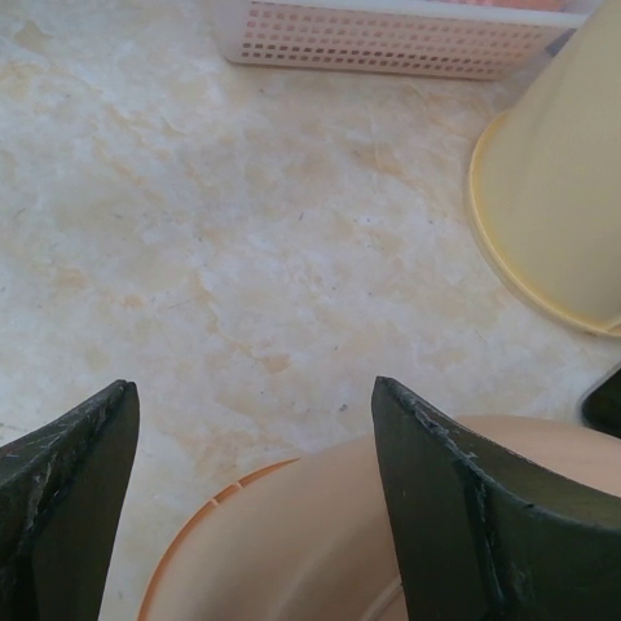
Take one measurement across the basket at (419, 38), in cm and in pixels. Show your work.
True span ~ 28.9 cm
Edges: (216, 36), (552, 41)
Span in pixels = sqrt((552 - 216)**2 + (41 - 36)**2) = 336 px
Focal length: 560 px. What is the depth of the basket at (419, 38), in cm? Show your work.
Distance = focal length * true span / span in pixels = 560 * 28.9 / 336 = 48.2 cm
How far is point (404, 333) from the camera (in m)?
0.43
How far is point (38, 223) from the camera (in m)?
0.41
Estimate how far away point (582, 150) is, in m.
0.36
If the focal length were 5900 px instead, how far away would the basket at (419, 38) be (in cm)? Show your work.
Distance = focal length * true span / span in pixels = 5900 * 28.9 / 336 = 507.5 cm
